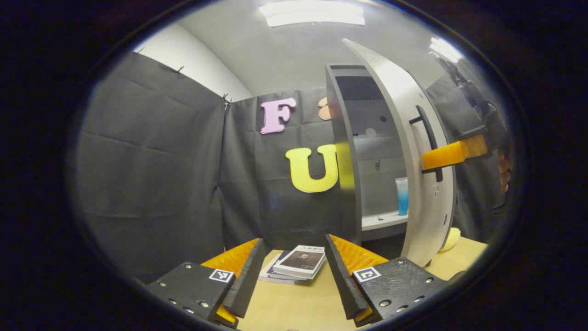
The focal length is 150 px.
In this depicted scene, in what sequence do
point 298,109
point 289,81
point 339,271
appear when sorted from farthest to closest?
point 289,81, point 298,109, point 339,271

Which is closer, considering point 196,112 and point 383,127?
point 383,127

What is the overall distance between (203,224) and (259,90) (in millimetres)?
2492

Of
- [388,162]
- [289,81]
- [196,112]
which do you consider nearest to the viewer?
[388,162]

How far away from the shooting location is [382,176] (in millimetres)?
605

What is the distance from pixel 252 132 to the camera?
3.395 ft

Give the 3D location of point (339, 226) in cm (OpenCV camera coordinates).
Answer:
(29.0, 41.6, 81.7)

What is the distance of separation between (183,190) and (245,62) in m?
2.00

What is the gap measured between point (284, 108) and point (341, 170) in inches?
29.14

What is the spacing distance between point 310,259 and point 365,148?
642mm

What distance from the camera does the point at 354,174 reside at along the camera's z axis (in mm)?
365

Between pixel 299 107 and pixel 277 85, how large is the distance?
1590mm

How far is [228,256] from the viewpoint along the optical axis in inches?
3.67

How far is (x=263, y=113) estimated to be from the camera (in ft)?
3.48

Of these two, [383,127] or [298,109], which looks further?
[298,109]

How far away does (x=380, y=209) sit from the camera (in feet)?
1.91

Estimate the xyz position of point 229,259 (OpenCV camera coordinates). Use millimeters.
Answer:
(-51, 84, 88)

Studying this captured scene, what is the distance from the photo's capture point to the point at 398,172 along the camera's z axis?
589mm

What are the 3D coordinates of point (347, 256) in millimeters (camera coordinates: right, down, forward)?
(43, 79, 91)

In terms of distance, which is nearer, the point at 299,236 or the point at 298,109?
the point at 299,236

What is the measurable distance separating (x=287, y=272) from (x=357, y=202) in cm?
41.3

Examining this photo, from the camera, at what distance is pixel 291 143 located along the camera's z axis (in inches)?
38.74

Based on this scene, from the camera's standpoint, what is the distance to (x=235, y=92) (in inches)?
67.85
